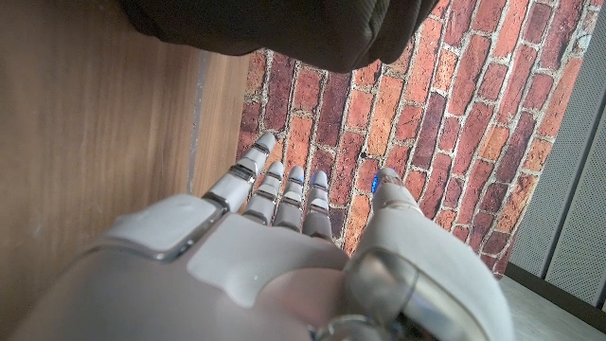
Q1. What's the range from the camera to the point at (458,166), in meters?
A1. 0.612

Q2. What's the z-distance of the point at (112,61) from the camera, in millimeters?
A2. 128

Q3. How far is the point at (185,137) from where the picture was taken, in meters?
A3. 0.236

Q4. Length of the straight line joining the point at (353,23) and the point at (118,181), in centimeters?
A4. 17.7

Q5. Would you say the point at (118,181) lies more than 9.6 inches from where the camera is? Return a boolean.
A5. false

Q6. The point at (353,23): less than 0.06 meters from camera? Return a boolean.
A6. false

